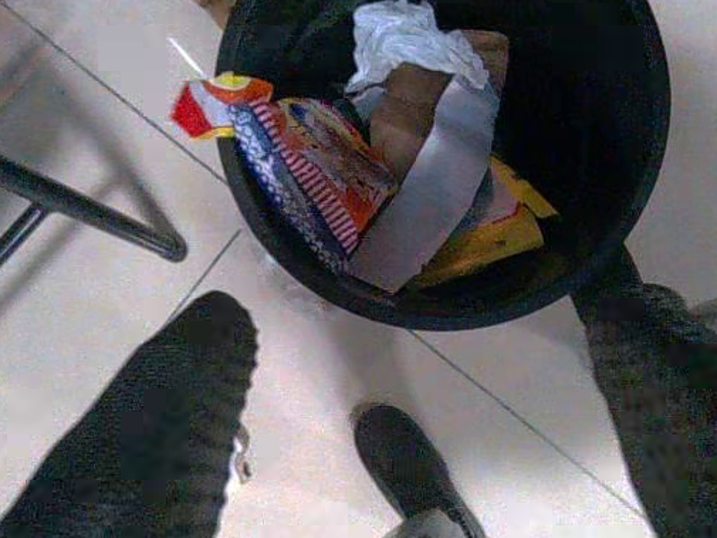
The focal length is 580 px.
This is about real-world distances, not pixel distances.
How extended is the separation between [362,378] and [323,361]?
43 mm

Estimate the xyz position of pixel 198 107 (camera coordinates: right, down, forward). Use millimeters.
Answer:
(-86, -87, 311)

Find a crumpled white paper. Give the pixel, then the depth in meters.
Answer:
(399, 37), 0.423 meters

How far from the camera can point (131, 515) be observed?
0.060 meters

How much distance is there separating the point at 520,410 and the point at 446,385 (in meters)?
0.077

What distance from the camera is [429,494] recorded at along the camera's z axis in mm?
512

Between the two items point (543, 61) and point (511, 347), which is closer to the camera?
point (543, 61)

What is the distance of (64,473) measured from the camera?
0.200 feet

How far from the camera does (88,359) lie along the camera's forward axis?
58.3cm

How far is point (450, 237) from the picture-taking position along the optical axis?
431 millimetres

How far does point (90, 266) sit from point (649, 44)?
1.707 feet

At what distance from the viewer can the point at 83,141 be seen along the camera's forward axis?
57.6 cm

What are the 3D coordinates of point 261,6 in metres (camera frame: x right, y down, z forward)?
(-0.056, -0.153, 0.335)

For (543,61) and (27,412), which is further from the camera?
(27,412)

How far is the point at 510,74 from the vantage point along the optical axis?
0.453 m

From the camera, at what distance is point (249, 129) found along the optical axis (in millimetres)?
306

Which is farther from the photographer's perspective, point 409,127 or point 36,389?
point 36,389

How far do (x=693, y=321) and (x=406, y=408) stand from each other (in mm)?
510
